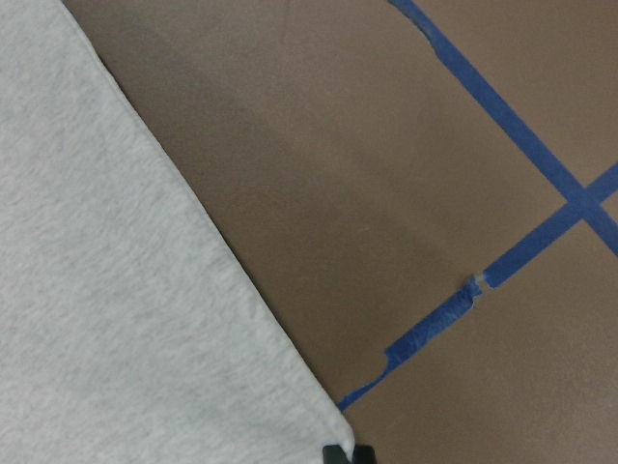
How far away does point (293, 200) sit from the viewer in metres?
0.23

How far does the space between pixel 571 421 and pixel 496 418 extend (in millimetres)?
33

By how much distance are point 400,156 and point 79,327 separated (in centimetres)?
18.3

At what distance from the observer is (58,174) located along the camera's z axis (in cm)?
23.6

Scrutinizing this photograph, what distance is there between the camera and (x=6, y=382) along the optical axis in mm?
227

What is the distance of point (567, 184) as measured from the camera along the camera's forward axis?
0.21m

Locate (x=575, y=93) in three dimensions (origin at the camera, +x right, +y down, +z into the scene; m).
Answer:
(0.128, -0.066, 0.215)

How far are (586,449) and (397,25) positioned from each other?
22.0cm

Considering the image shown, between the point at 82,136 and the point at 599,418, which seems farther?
the point at 82,136

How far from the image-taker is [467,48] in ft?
0.73

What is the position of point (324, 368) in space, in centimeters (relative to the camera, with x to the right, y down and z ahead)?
(0.7, 6.7, 21.6)

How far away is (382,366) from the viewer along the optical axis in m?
0.21

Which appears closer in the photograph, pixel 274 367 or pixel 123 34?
pixel 274 367

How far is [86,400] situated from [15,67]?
0.18 m

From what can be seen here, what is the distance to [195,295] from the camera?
220 mm

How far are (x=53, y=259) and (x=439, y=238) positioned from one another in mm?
197

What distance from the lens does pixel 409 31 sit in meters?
0.23

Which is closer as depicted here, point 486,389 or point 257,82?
point 486,389

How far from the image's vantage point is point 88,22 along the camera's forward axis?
0.24 metres

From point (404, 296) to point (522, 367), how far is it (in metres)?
0.06

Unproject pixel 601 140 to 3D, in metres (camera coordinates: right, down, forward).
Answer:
(0.139, -0.043, 0.212)
